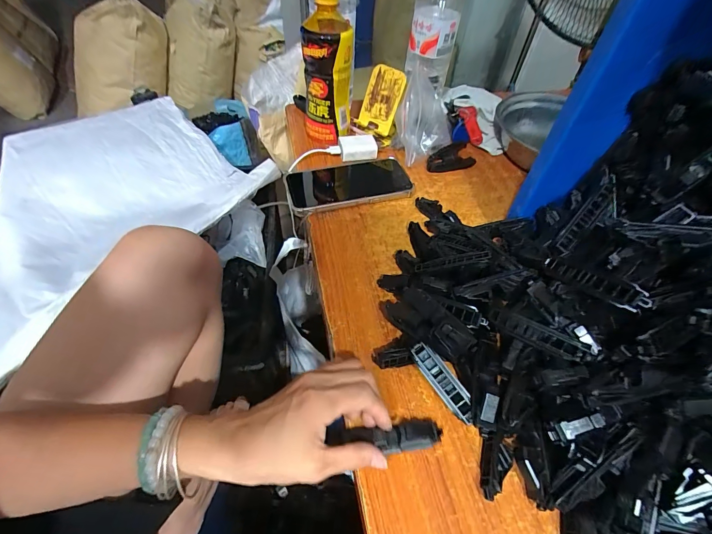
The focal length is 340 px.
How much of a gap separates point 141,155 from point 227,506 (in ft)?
2.45

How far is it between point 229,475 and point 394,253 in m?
0.26

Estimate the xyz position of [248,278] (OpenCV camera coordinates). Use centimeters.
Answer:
(-24.9, 2.6, 78.6)

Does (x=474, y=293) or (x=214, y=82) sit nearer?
(x=474, y=293)

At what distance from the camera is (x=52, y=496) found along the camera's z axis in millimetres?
245

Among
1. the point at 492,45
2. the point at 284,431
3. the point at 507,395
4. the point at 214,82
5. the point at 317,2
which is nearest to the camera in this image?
the point at 284,431

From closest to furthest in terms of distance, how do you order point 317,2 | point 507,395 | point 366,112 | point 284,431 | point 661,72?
point 284,431
point 507,395
point 661,72
point 317,2
point 366,112

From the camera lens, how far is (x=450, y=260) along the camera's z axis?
0.34 metres

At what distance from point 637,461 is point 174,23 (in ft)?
5.01

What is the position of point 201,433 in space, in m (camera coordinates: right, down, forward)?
(-0.113, 0.122, 0.248)

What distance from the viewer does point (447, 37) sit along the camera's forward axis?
1.608 feet

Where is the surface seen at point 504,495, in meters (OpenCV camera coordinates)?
(0.110, 0.169, 0.250)

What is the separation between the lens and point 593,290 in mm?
260

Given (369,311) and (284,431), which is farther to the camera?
(369,311)

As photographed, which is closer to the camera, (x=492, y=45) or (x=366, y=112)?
(x=366, y=112)

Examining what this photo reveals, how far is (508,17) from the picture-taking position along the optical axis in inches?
52.01

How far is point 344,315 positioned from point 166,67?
4.231 feet

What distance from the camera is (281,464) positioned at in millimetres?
221

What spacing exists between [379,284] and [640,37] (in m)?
0.29

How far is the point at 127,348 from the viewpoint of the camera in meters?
0.31

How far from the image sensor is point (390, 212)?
17.47 inches

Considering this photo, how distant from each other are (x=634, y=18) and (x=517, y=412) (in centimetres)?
29.3

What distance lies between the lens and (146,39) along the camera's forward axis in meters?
1.08
